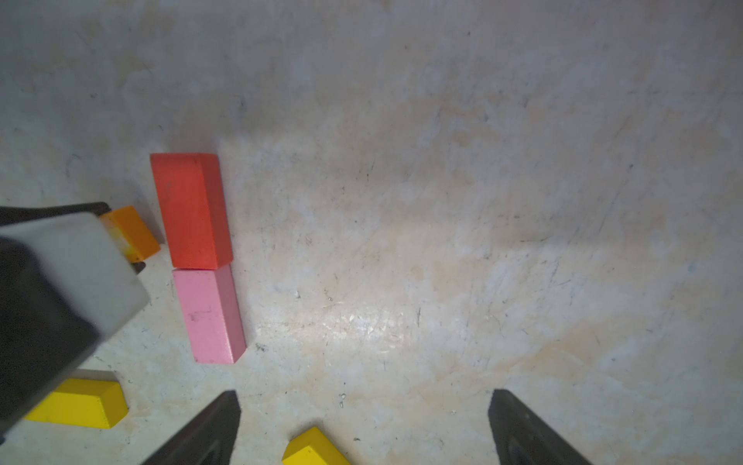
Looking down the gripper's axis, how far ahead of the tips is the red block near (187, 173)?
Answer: 7.2 centimetres.
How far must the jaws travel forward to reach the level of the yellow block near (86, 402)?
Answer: 5.7 centimetres.
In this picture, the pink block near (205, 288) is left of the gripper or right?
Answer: Left.
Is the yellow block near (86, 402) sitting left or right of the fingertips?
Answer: Left.
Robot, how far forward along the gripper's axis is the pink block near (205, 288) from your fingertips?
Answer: 6.2 centimetres.
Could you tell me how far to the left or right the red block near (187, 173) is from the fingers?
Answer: 9.4 centimetres left.
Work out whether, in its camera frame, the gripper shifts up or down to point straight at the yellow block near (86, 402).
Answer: Down.
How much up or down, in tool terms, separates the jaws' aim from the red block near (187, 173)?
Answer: 5.8 centimetres up.
